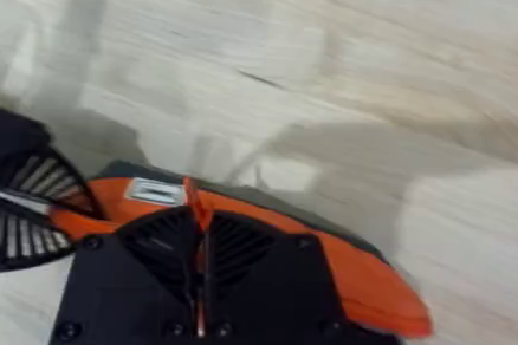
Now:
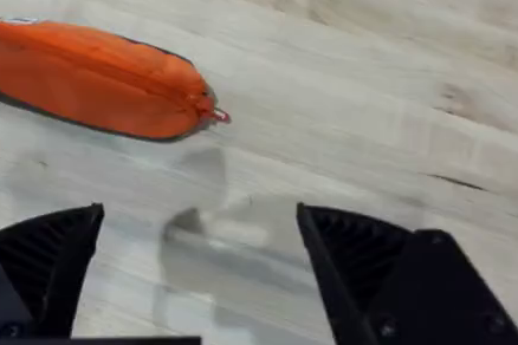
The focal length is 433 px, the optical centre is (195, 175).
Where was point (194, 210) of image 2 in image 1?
out of view
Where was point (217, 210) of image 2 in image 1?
out of view
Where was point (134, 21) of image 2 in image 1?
[309, 176]
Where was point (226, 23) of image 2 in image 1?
[450, 186]
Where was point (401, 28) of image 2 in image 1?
out of view
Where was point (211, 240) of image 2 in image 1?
out of view
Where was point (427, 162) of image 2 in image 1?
out of view
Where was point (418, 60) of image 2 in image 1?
out of view
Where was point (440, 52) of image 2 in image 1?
out of view
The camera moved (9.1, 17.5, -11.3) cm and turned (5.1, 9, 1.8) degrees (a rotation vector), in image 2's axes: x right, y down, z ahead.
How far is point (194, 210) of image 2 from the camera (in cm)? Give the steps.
In image 1: out of view, so can't triangulate
Depth by eye: about 40.8 cm
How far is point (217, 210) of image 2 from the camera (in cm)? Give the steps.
In image 1: out of view, so can't triangulate
Depth by eye: about 40.6 cm
